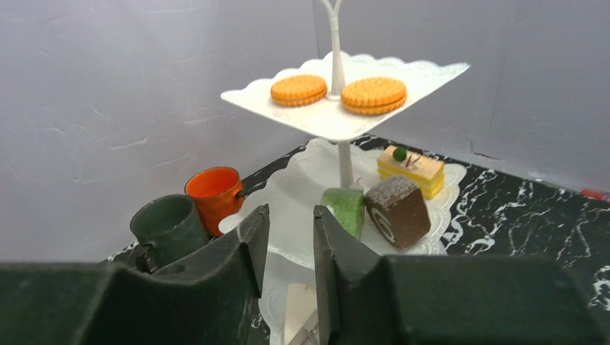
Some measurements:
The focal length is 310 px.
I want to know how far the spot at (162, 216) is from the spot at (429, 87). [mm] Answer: About 415 mm
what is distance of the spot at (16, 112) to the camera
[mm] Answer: About 419 mm
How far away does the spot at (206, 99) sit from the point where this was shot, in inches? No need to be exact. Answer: About 24 in
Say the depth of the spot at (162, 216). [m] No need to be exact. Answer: About 0.47 m
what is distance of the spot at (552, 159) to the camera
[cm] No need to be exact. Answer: About 51 cm
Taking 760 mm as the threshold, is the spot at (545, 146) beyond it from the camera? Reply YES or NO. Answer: NO
